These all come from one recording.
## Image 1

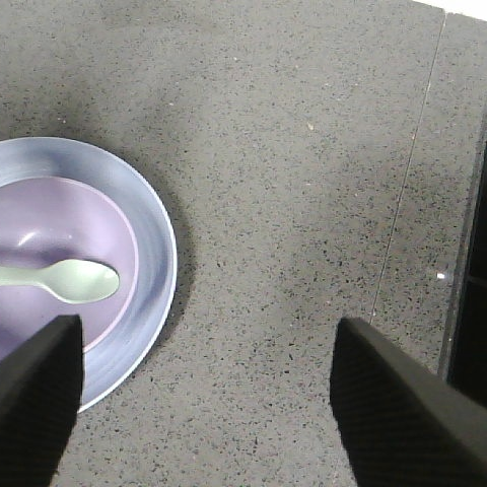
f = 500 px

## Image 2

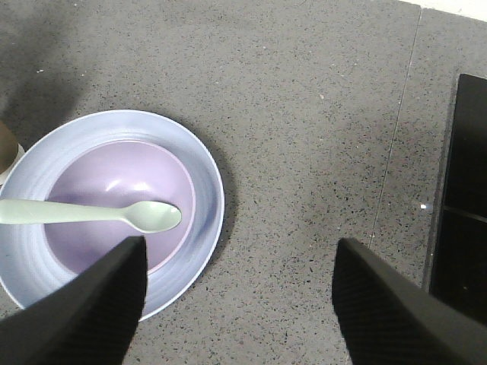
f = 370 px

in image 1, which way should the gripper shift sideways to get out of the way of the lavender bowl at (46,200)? Right.
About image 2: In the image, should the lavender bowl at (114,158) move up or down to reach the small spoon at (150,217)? Down.
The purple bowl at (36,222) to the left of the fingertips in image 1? Yes.
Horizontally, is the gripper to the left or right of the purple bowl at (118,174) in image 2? Right.
